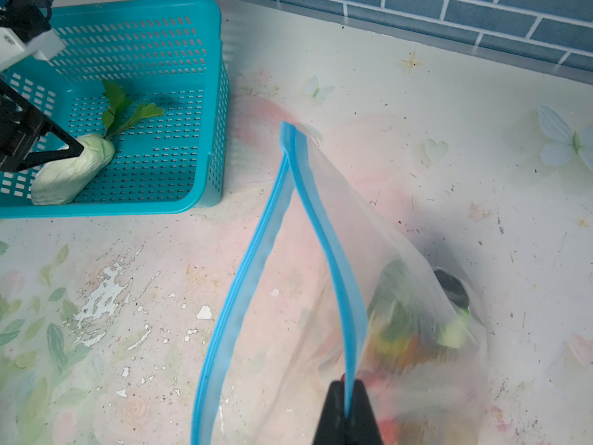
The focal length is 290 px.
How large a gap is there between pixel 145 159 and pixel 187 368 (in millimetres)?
296

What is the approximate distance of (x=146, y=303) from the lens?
44.2 centimetres

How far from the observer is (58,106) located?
0.537 meters

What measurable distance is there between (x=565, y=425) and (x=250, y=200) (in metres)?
0.477

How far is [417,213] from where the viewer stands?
1.236 ft

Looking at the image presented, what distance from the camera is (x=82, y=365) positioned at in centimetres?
44.5

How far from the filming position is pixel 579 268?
1.029 ft

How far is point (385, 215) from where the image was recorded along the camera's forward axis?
0.386 m

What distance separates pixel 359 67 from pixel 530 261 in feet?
1.171

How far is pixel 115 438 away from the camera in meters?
0.412

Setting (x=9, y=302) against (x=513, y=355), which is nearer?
(x=513, y=355)

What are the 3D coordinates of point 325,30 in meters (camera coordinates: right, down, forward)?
(0.051, -0.288, 0.473)

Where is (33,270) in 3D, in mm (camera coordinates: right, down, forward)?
(-381, 68, 497)

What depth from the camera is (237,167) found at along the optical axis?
0.455 metres

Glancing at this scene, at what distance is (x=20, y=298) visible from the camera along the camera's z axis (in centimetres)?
49.1

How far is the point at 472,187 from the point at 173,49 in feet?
1.501

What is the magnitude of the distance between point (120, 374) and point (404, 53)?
0.592m

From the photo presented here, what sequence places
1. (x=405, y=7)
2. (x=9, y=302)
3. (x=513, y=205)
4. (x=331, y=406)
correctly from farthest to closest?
1. (x=9, y=302)
2. (x=405, y=7)
3. (x=513, y=205)
4. (x=331, y=406)

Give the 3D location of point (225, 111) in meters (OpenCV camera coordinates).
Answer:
(-0.099, -0.151, 0.451)

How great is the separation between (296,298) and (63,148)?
0.332 metres

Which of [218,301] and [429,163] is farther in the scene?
[218,301]

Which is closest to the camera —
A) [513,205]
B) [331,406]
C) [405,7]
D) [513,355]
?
[331,406]

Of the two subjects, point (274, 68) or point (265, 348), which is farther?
point (274, 68)
